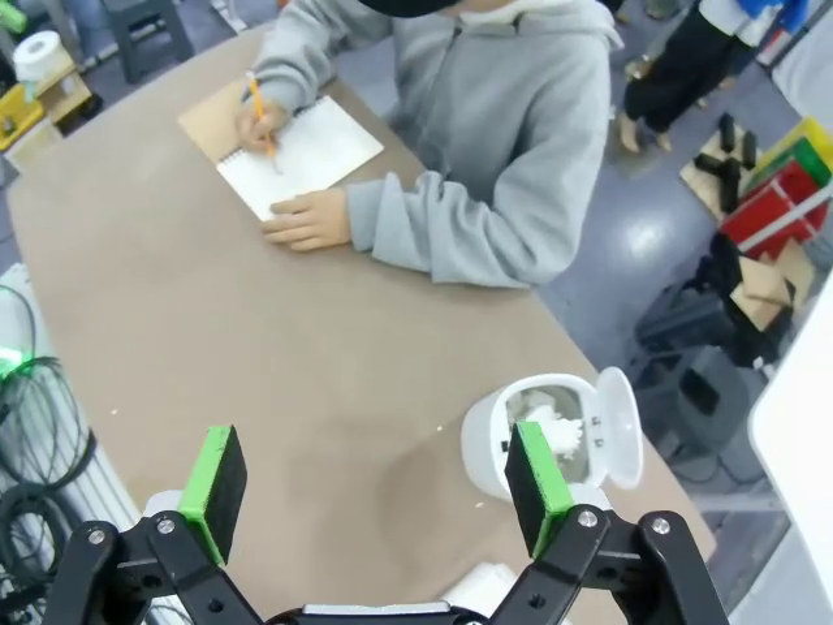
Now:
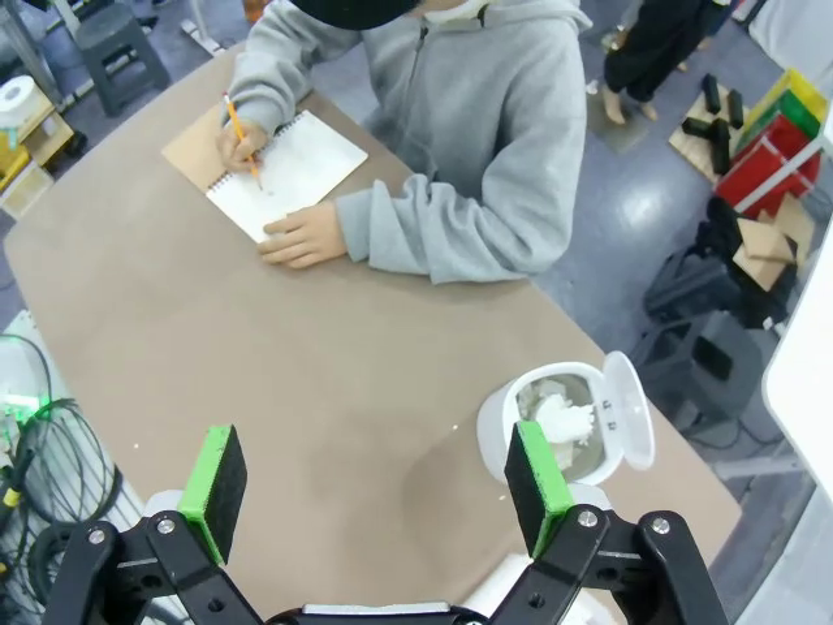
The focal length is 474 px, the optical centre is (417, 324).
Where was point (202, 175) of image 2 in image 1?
[215, 147]
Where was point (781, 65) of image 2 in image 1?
[800, 113]
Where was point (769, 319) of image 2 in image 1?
[760, 359]
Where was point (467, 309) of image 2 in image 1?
[466, 312]
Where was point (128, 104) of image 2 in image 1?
[148, 73]
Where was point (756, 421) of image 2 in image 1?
[736, 459]
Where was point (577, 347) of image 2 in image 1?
[570, 361]
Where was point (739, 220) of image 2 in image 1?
[741, 259]
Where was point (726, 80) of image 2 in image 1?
[744, 121]
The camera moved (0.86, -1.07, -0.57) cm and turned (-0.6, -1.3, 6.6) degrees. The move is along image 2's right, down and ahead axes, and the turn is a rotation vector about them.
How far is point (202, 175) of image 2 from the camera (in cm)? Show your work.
In image 1: (215, 147)
Lens distortion: too large to triangulate
Depth ≈ 65.2 cm
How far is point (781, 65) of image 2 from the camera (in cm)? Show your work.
In image 1: (800, 113)
Lens distortion: too large to triangulate
Depth ≈ 237.2 cm
